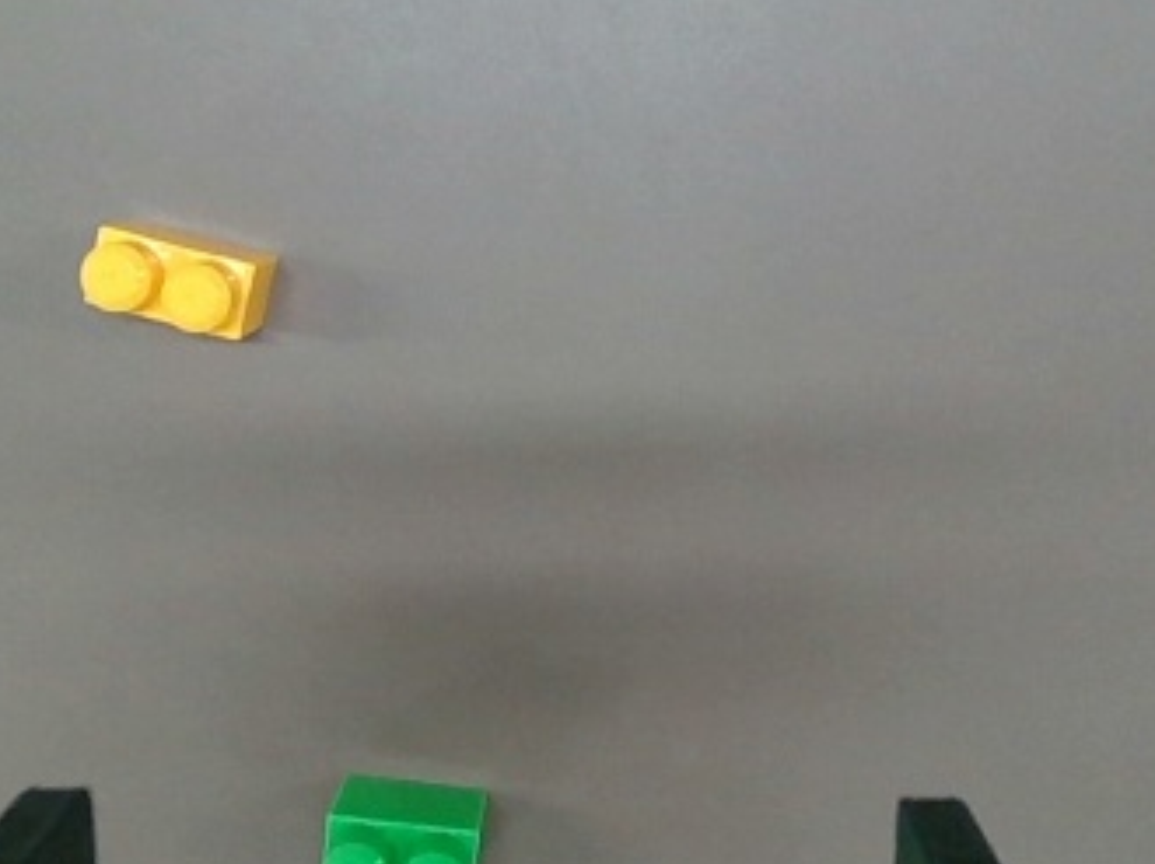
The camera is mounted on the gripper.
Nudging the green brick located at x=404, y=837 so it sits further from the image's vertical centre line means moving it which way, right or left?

left

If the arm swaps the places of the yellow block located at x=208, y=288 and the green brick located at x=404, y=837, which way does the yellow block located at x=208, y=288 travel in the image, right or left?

right

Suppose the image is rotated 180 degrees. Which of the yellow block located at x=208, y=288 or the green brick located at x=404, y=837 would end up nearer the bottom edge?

the yellow block

